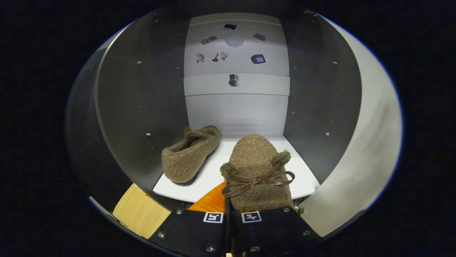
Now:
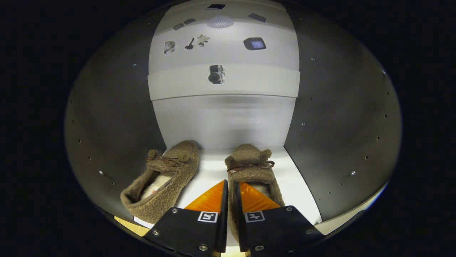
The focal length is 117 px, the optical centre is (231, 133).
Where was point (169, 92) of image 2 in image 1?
[199, 91]
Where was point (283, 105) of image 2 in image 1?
[279, 101]
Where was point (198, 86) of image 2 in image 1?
[221, 88]
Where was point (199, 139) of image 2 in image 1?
[218, 126]
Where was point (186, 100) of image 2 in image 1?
[212, 97]
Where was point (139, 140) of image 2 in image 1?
[175, 121]
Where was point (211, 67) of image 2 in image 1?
[230, 75]
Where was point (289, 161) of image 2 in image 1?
[287, 143]
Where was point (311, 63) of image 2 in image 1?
[296, 70]
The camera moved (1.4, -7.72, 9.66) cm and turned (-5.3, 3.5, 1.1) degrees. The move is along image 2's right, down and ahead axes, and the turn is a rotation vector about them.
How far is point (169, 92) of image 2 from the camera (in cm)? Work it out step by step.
In image 1: (199, 91)
Lens distortion: too large to triangulate
Estimated depth ≈ 21.4 cm
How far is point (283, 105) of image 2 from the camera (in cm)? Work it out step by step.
In image 1: (279, 101)
Lens distortion: too large to triangulate
Estimated depth ≈ 24.1 cm
